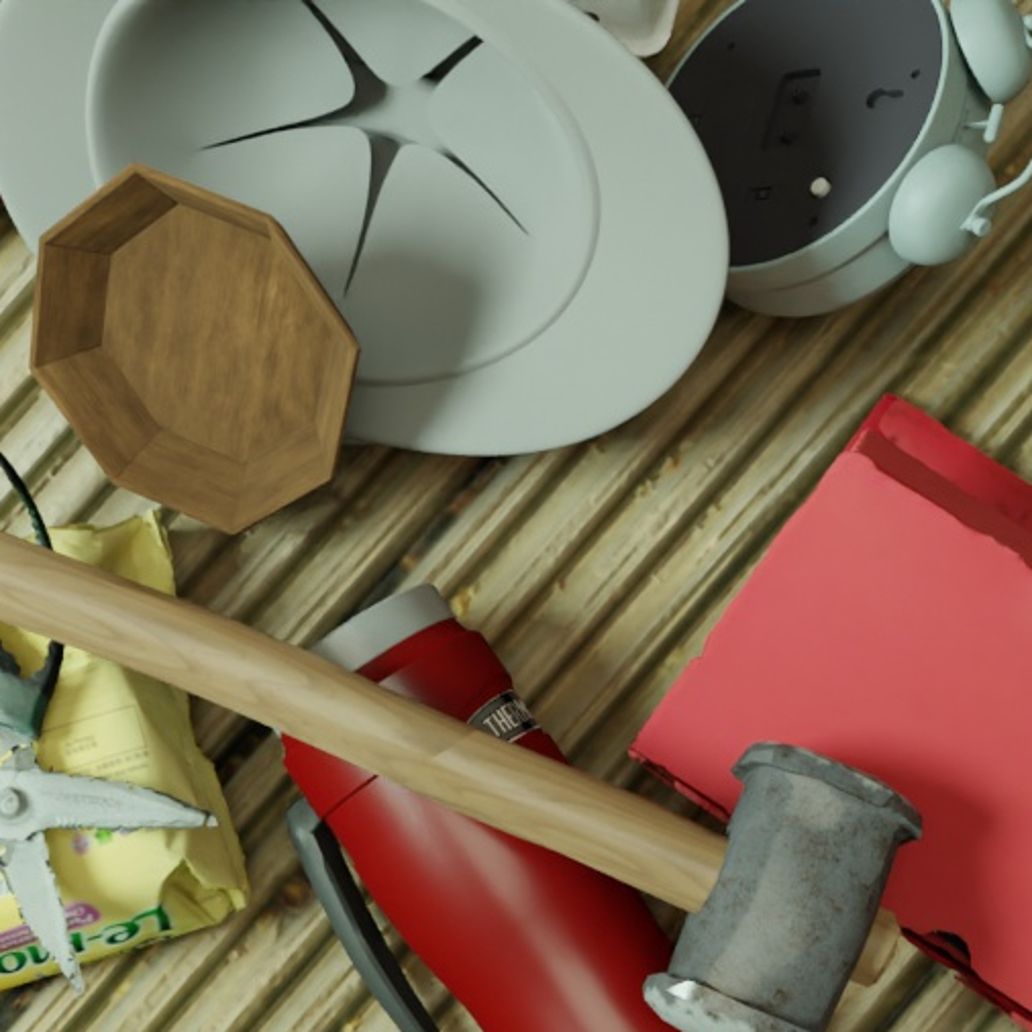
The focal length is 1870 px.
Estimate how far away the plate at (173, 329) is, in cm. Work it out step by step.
Edge pixels: (89, 198), (302, 498)
Real size ≈ 13.0 cm
Apparent size = √((302 - 89)² + (498 - 198)²) = 368 px
Depth = focal length · real size / apparent size = 1870 · 13.0 / 368 = 66.1 cm
